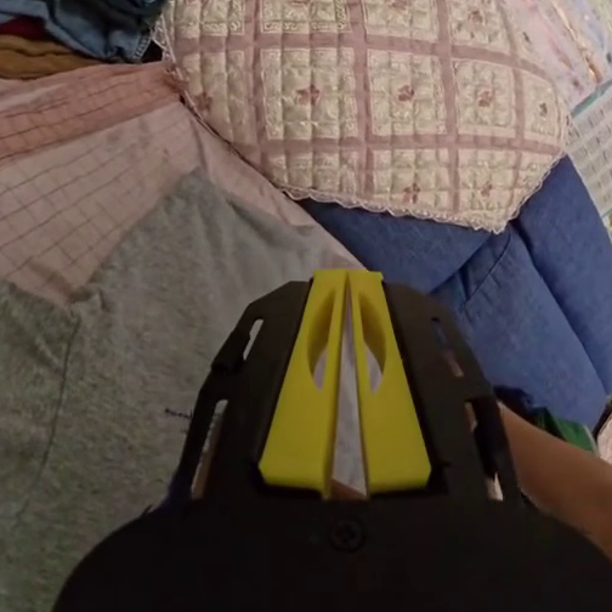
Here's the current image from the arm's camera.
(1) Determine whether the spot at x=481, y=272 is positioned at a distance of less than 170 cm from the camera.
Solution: yes
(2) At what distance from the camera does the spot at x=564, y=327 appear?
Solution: about 125.2 cm
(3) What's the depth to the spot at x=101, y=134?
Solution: about 47.0 cm
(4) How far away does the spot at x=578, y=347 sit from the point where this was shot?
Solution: about 131.7 cm
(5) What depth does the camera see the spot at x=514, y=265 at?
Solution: about 110.4 cm
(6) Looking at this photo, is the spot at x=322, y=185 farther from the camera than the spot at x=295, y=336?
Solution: yes
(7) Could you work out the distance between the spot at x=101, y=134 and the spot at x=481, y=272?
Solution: about 117.2 cm
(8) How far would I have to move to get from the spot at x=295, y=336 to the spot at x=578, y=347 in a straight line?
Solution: about 180.7 cm
